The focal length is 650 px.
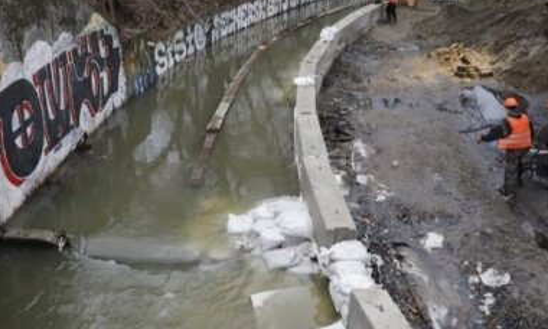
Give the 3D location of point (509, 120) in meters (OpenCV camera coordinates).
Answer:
(3.80, -0.70, 10.56)

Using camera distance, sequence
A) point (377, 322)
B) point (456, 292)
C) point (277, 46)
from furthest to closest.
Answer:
point (277, 46) → point (456, 292) → point (377, 322)

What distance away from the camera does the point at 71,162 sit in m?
12.5

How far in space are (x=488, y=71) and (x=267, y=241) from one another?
440 inches

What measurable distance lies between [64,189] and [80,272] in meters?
2.93

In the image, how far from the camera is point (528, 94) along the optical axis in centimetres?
1618

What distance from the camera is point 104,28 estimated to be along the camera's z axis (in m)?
14.6

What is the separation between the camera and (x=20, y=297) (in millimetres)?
8488

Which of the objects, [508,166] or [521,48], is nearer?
[508,166]

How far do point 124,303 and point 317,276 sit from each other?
2.56 metres

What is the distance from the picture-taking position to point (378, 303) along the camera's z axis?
683 cm

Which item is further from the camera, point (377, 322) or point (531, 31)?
point (531, 31)

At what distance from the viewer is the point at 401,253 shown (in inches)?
361

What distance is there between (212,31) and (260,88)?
6599 millimetres

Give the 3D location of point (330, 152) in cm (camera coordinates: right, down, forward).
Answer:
(111, -24, 1272)

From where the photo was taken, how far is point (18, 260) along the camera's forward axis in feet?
30.5

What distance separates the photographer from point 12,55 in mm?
10267

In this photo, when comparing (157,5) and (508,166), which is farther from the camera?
(157,5)

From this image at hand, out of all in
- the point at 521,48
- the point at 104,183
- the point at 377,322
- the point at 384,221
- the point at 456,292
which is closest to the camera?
the point at 377,322

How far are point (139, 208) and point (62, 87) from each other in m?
3.05

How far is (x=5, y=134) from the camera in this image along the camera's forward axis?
9933 millimetres

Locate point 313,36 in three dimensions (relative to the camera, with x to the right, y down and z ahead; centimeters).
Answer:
(153, -494, 2533)

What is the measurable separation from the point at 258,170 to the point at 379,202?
258 centimetres
